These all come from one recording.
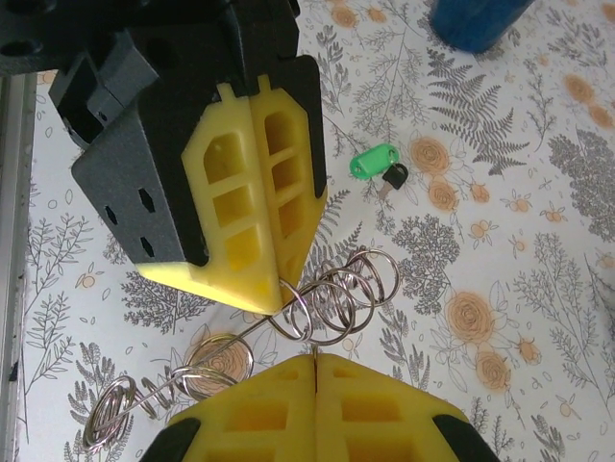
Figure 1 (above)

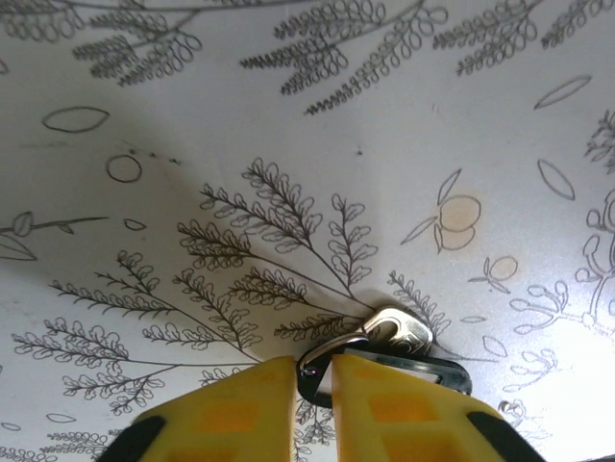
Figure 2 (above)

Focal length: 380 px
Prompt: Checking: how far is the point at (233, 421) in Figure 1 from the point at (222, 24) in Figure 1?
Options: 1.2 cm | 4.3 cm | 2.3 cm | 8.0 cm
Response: 8.0 cm

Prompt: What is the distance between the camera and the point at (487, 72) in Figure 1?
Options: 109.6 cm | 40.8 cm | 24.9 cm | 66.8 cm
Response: 40.8 cm

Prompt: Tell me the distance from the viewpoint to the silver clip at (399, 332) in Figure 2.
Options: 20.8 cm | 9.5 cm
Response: 9.5 cm

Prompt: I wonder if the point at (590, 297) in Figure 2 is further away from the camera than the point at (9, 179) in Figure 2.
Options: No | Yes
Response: Yes

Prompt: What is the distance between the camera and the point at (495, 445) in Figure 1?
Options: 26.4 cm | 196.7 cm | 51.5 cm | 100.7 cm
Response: 26.4 cm

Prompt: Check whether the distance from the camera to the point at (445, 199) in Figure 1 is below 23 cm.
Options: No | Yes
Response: No

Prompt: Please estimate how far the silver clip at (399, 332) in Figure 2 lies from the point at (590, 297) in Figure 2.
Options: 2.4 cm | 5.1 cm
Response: 5.1 cm

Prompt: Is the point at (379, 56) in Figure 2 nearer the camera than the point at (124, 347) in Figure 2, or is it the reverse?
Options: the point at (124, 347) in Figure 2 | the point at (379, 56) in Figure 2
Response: the point at (379, 56) in Figure 2

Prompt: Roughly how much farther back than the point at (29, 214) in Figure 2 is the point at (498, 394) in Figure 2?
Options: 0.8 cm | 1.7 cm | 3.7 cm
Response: 3.7 cm

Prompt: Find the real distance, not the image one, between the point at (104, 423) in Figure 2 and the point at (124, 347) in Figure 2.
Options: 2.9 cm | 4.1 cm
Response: 2.9 cm

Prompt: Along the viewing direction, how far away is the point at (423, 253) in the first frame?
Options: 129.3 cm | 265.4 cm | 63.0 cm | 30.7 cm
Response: 30.7 cm

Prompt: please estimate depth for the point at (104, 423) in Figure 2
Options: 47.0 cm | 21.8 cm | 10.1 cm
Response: 10.1 cm

